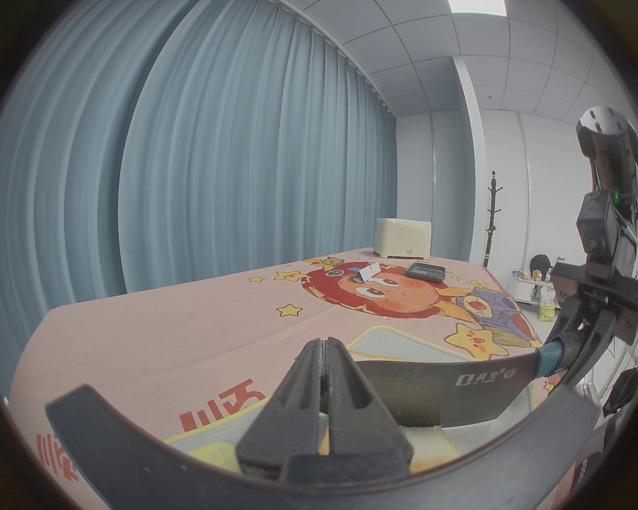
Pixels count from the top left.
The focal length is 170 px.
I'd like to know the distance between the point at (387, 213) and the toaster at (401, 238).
1.974 m
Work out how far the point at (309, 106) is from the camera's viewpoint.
1.089 m
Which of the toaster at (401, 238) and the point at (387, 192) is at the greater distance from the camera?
the point at (387, 192)
